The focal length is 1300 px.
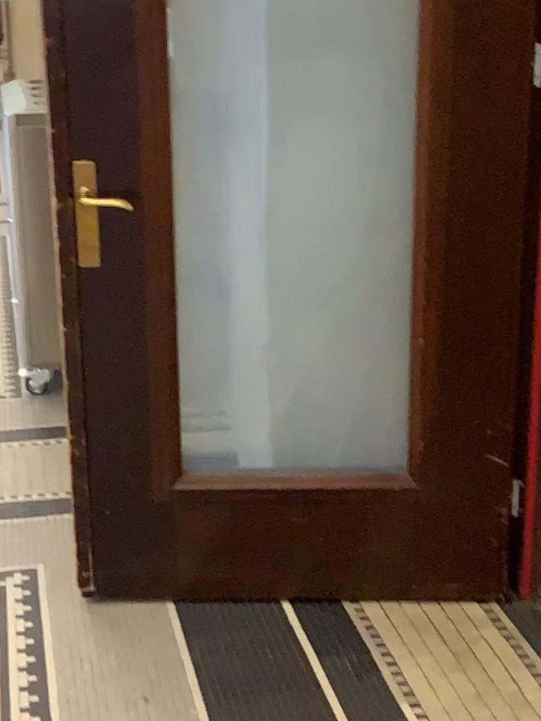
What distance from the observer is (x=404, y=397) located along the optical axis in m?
3.15

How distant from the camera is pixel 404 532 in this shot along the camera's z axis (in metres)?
3.10

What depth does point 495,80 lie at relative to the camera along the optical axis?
9.09ft

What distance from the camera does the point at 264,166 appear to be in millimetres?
3074

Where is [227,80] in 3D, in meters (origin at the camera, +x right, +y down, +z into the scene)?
(-0.12, -0.75, 3.48)

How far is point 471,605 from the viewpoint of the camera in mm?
3123

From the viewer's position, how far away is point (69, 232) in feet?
9.33

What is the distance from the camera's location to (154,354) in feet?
9.67

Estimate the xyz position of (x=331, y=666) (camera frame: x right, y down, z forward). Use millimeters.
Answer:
(134, 678, 2890)

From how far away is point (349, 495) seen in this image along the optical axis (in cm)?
309

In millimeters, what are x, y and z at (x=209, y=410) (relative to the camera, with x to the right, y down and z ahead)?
(-178, 145, 3776)

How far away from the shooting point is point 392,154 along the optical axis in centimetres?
304
